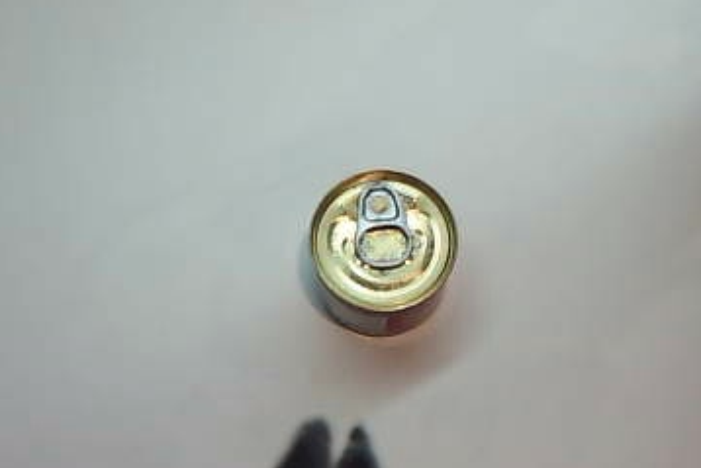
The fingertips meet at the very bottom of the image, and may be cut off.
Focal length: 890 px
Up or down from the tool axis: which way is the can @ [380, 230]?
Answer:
Down
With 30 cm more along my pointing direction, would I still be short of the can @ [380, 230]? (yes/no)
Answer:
No
